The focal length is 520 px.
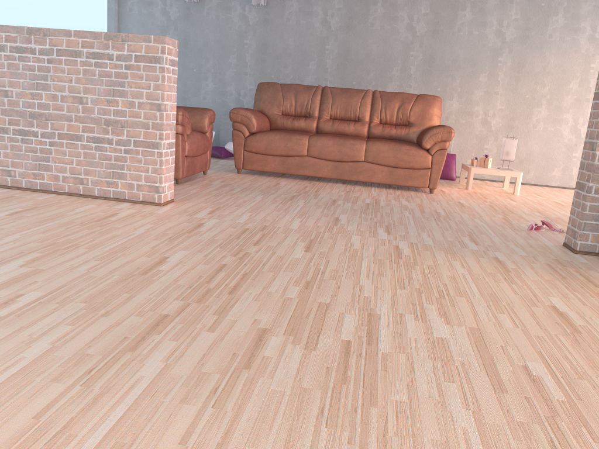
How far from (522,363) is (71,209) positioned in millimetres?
2594

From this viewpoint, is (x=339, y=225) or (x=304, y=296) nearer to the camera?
(x=304, y=296)

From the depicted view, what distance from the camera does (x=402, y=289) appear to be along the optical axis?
2.16 meters

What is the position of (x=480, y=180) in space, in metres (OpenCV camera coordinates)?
(2.27, -0.55, 6.51)

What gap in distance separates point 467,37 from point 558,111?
1.42m

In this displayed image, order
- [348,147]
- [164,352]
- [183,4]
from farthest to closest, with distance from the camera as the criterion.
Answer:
1. [183,4]
2. [348,147]
3. [164,352]

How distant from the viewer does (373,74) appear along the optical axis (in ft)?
21.4

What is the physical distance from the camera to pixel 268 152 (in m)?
5.13

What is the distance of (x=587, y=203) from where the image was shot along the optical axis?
9.81ft

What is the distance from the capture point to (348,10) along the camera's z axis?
640cm

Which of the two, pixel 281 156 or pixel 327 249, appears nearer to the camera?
pixel 327 249

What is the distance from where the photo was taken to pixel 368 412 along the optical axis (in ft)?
4.09

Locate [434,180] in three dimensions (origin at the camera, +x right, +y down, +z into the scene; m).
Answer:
(1.29, -0.42, 4.96)

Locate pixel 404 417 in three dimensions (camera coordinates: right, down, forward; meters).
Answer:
(0.25, 0.46, 1.24)

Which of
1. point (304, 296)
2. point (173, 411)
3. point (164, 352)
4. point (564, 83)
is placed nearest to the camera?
point (173, 411)

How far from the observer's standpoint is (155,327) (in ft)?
5.28

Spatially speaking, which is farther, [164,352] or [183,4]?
[183,4]

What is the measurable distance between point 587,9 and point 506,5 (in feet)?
2.95

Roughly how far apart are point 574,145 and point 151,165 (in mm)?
5270

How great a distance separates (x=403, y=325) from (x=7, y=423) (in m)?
1.19

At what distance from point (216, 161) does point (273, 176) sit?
1.20m

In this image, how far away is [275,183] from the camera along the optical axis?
483 centimetres

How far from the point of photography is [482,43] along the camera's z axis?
6248mm
